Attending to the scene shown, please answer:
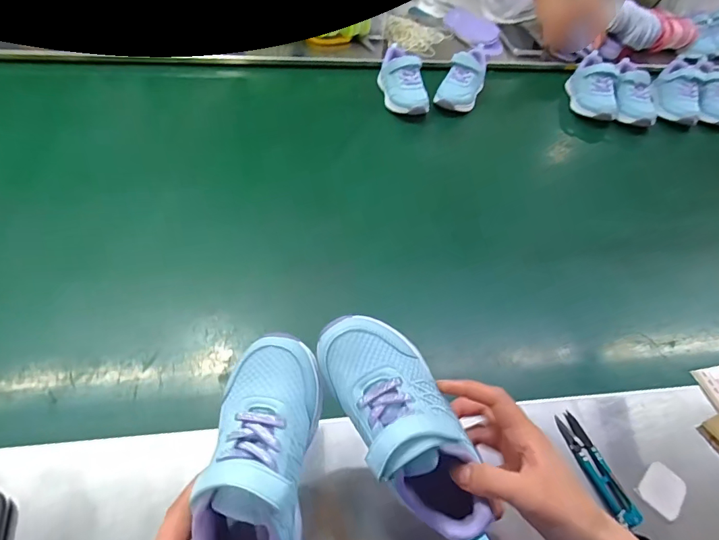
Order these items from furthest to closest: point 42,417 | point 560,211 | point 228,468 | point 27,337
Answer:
1. point 560,211
2. point 27,337
3. point 42,417
4. point 228,468

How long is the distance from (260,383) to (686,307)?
642mm

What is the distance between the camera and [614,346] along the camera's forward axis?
22.93 inches

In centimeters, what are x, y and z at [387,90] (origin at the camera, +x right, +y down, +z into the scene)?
(5.6, -35.9, 86.1)

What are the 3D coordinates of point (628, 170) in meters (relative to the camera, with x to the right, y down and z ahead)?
(0.505, -0.187, 0.807)

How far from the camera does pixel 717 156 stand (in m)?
0.88

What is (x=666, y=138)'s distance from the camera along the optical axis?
0.89m

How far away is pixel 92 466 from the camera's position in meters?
0.39

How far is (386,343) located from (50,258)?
519 mm

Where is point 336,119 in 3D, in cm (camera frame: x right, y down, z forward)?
(-4.5, -29.0, 82.8)

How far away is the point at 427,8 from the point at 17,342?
118.2 cm

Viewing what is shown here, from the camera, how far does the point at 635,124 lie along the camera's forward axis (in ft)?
2.83

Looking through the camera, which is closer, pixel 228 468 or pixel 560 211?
pixel 228 468

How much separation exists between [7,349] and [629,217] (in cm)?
89.8

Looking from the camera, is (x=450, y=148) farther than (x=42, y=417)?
Yes

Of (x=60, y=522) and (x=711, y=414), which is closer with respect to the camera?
(x=60, y=522)

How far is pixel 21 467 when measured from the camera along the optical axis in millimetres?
392

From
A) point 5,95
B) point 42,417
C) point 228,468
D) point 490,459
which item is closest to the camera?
point 228,468

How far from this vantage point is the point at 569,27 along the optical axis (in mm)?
1142

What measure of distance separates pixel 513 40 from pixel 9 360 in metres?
1.27

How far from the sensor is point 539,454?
12.03 inches

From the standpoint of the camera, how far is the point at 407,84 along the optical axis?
2.697ft

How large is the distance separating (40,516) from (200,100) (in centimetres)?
73.3
